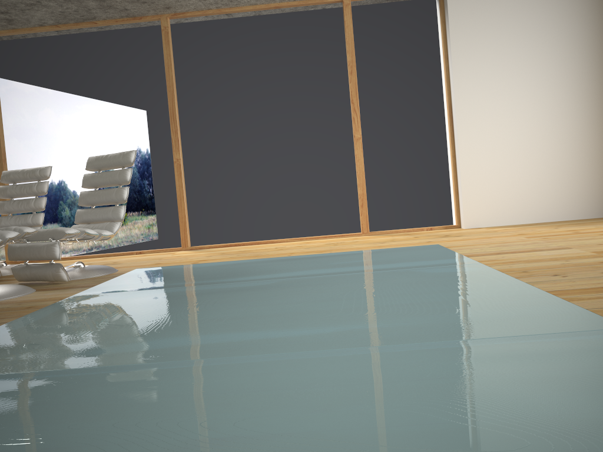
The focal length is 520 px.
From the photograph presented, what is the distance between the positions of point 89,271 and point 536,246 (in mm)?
3217

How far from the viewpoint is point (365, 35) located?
5327 mm

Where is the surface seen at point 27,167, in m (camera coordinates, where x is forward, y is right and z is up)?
(5.50, -2.89, 0.45)

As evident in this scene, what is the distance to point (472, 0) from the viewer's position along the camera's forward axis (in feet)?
16.8

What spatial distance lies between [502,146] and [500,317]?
12.2 feet

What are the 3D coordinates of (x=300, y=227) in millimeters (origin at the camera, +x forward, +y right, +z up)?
(5419, -15, -178)

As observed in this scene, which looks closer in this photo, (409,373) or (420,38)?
(409,373)

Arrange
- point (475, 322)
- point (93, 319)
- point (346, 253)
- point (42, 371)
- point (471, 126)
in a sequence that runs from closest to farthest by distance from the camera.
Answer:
point (42, 371) < point (475, 322) < point (93, 319) < point (346, 253) < point (471, 126)

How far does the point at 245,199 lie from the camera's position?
5.43 metres

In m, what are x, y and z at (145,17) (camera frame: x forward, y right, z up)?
(5.38, -1.60, 1.98)

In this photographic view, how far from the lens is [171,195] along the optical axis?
215 inches

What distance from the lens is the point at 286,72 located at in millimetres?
5369

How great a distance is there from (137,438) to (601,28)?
564 cm

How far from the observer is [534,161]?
203 inches

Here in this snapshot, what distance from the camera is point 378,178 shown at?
5.37 metres

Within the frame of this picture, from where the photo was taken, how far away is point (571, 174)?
5.16 meters

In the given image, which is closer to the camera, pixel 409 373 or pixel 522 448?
pixel 522 448

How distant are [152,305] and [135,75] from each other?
3.53 m

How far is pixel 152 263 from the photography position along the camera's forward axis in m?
4.51

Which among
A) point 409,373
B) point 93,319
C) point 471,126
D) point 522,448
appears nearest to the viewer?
point 522,448

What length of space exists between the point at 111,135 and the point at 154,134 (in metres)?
0.45

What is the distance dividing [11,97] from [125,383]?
5.04 m

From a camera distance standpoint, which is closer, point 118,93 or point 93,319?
point 93,319
